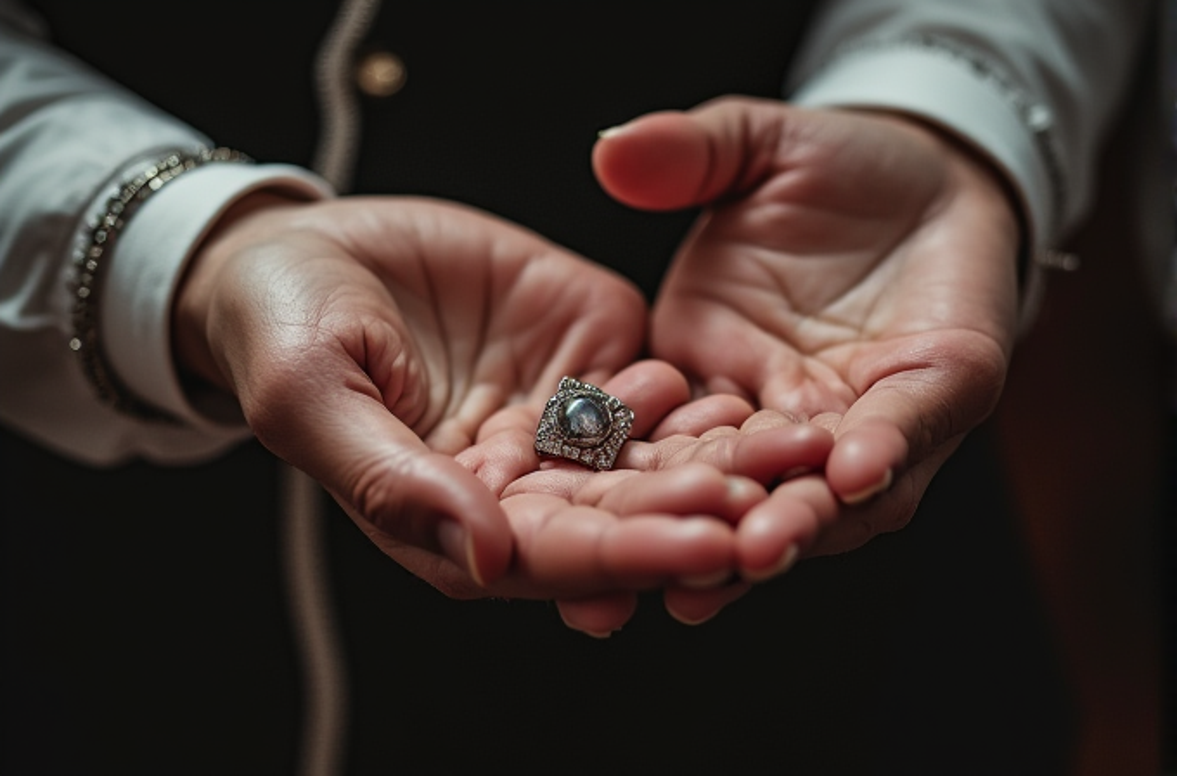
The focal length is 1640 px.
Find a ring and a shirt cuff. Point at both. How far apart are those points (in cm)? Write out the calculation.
Ring: pixel (584, 425), depth ≈ 36.9 cm
Shirt cuff: pixel (951, 111), depth ≈ 45.2 cm
Offset across the image ≈ 13.2 cm
Depth offset = 45.2 - 36.9 = 8.3 cm
Straight-line distance = √(offset across the image² + depth offset²) = √(13.2² + 8.3²) = 15.6 cm
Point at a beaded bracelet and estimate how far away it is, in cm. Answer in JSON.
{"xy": [97, 260], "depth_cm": 42.2}
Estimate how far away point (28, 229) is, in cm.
42.5
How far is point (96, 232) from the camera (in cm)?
42.2
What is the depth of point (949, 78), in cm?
46.7
